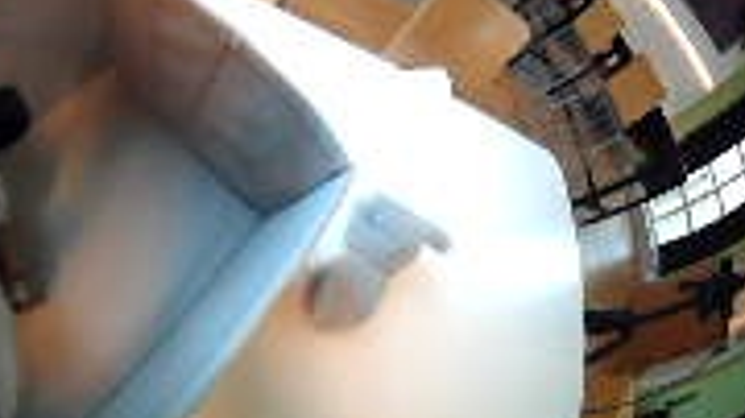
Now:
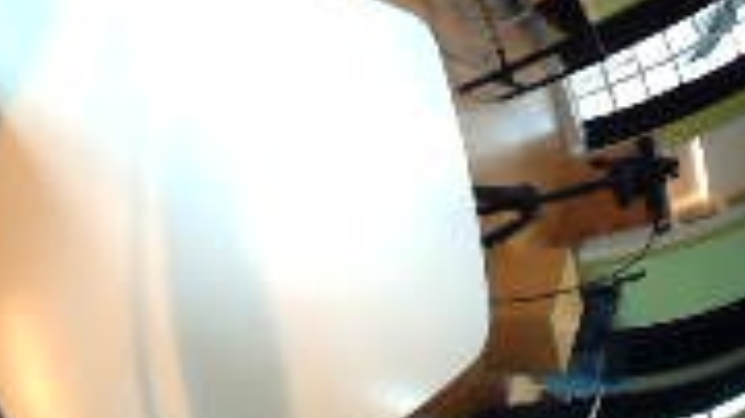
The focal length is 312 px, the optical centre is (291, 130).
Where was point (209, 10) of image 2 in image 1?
[428, 150]
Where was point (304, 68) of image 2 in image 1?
[490, 208]
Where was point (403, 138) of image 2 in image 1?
[548, 272]
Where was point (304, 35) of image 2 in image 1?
[488, 178]
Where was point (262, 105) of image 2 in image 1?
[466, 240]
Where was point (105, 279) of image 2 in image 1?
[344, 385]
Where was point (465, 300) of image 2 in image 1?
[569, 412]
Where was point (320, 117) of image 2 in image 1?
[500, 253]
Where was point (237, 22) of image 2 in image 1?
[447, 164]
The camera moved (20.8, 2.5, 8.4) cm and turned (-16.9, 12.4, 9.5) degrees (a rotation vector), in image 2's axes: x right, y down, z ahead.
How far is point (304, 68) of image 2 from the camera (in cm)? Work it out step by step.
In image 1: (490, 208)
Lens distortion: too large to triangulate
Estimated depth ~ 43.7 cm
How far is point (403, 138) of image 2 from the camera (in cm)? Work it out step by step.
In image 1: (548, 272)
Lens distortion: too large to triangulate
Estimated depth ~ 49.5 cm
